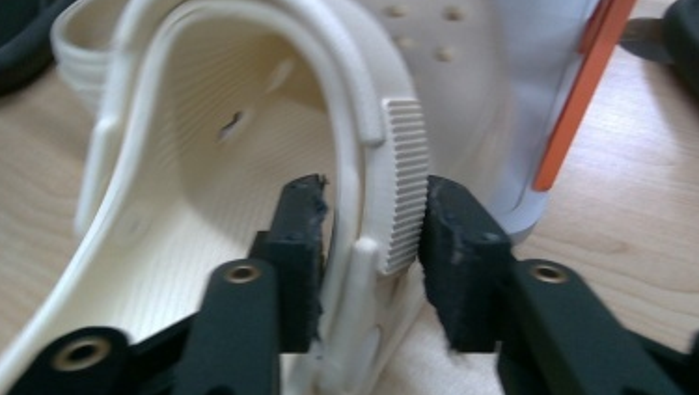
the surface at (668, 58) depth from viewpoint (centimeters)	23.8
distance from camera to the surface at (629, 302) (centimeters)	15.6
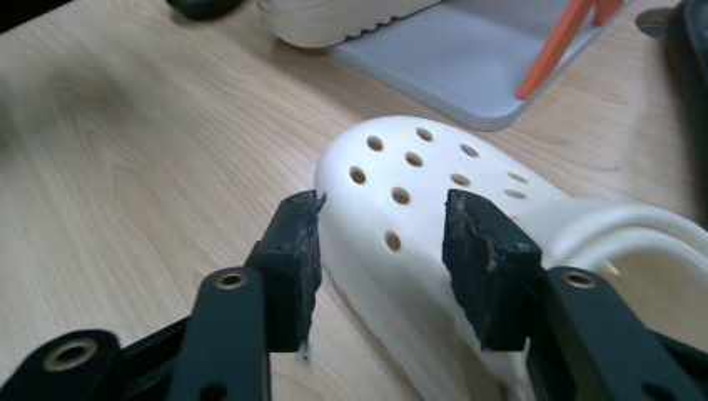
the surface at (414, 381) depth from viewpoint (centimeters)	16.1
distance from camera to the surface at (252, 132) (centimeters)	27.6
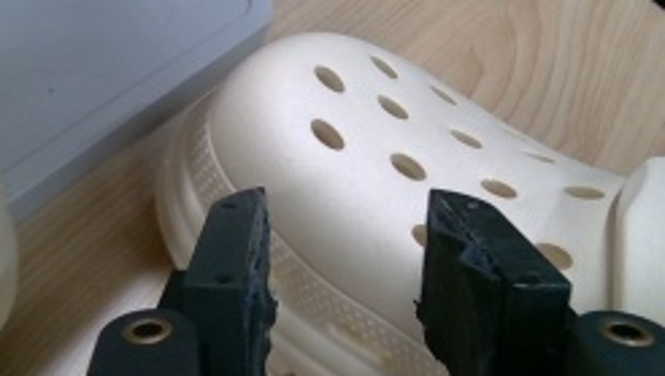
the surface at (414, 261) depth from viewpoint (centimeters)	13.1
distance from camera to the surface at (225, 252) (centimeters)	8.2
